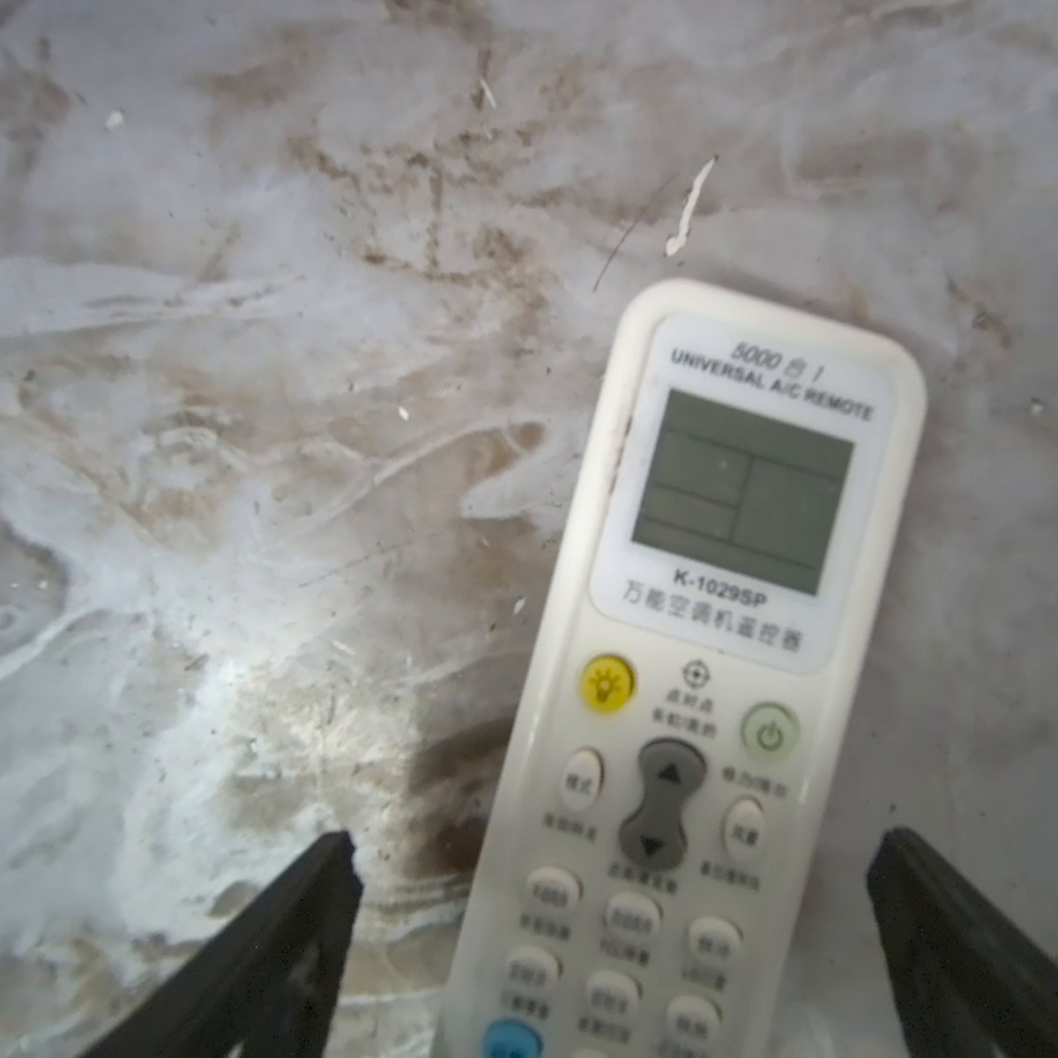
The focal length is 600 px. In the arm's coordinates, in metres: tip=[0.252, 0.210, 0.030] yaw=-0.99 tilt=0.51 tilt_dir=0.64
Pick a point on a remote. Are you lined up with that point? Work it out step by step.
Remote: pixel (738, 567)
Spot straight below the gripper: (610, 862)
Error right in the picture ≈ 0.020 m
Error up in the picture ≈ 0.043 m
Picture right, in the arm's axes = (cos(yaw), sin(yaw)) = (cos(-0.99), sin(-0.99)) = (0.549, -0.836)
Picture up, in the arm's axes = (-sin(yaw), cos(yaw)) = (0.836, 0.549)
Move = error right × picture right + error up × picture up = 0.020 × (0.549, -0.836) + 0.043 × (0.836, 0.549) = (0.047, 0.007) m
Target = tip + move = (0.252, 0.210) + (0.047, 0.007) = (0.299, 0.217) m
Distance to move = √(0.047² + 0.007²) = 0.048 m
Lined up (within 0.02 m)? 0.048 ≥ 0.02, so no
